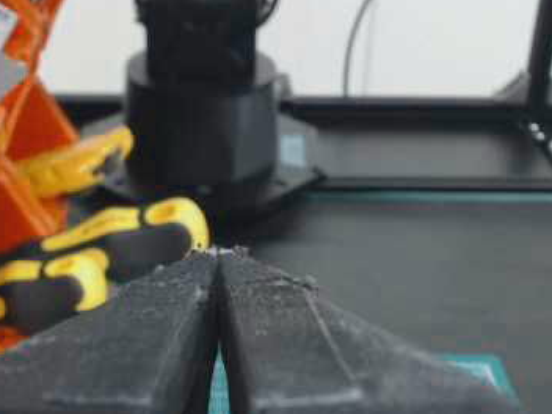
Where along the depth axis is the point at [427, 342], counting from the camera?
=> approx. 667 millimeters
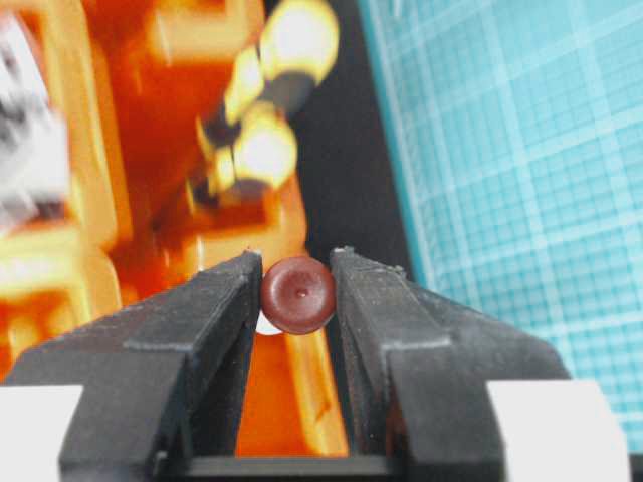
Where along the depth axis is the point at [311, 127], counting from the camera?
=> approx. 505 millimeters
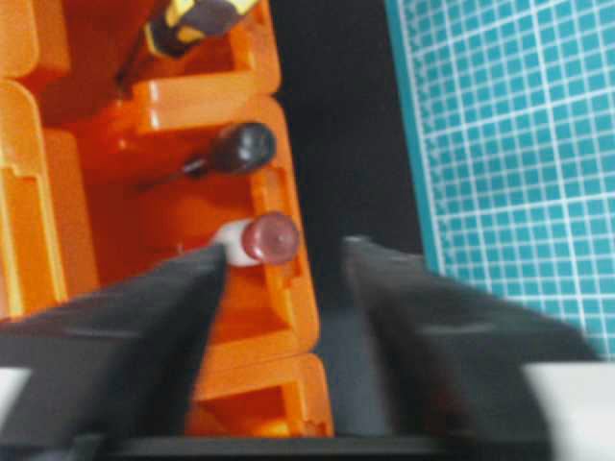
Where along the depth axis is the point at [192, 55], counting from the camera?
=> approx. 289 millimeters
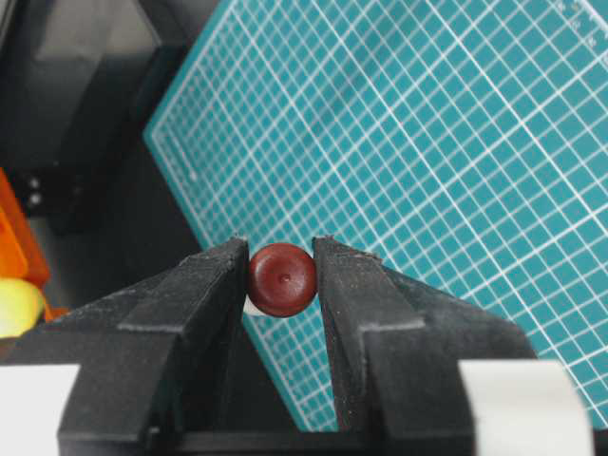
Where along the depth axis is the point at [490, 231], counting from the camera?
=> approx. 287 millimeters
